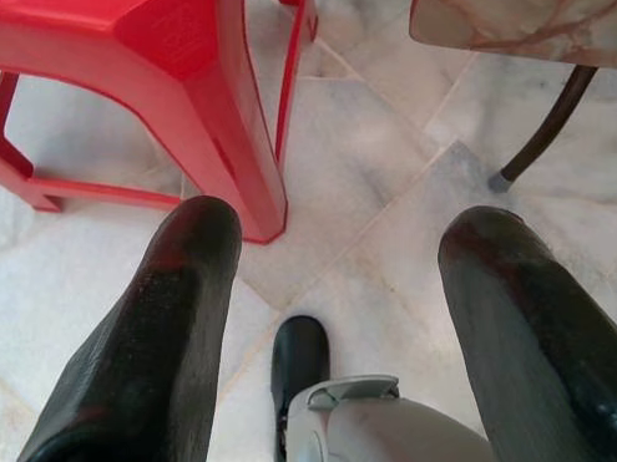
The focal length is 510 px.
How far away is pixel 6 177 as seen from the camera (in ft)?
1.751

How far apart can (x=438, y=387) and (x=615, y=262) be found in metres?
0.297

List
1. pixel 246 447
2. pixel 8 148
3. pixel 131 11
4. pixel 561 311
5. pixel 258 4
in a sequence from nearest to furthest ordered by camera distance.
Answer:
pixel 561 311, pixel 131 11, pixel 8 148, pixel 246 447, pixel 258 4

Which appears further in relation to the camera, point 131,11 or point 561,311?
point 131,11

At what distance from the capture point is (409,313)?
2.170 feet

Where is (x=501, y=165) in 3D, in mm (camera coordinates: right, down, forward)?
(266, -92, 696)

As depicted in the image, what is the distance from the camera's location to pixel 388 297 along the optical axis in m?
0.663

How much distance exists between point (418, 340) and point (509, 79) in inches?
15.35

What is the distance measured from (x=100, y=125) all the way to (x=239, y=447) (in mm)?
460

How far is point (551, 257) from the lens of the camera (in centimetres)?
8.0

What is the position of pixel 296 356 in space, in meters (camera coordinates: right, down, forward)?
(-0.015, 0.149, 0.607)

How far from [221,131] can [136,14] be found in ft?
0.388

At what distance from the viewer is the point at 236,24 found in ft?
0.930

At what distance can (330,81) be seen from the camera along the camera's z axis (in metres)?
0.706

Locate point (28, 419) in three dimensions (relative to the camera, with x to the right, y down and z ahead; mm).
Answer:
(-348, 234, 629)

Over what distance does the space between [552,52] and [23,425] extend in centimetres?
71.9

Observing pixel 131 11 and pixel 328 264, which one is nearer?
pixel 131 11

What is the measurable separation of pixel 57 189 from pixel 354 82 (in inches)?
16.14

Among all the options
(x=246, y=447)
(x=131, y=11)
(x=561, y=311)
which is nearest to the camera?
(x=561, y=311)

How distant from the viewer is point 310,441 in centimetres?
30.9

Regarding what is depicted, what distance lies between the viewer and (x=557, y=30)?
1.335 feet

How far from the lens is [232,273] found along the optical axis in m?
0.104

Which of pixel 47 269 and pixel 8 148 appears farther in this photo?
pixel 47 269
